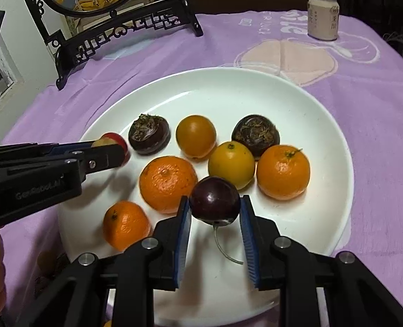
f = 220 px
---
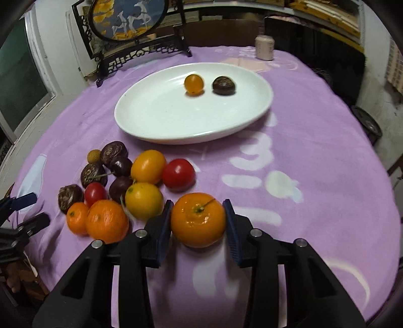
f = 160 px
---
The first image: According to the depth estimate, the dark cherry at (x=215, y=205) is 10.9 cm from the camera.
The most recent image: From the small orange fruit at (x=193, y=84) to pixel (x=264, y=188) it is 19.8 cm.
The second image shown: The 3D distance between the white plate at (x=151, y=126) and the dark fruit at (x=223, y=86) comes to 13.5 cm.
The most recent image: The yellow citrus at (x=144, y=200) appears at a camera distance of 11.8 cm.
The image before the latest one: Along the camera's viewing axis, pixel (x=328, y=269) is 6.6 cm out.
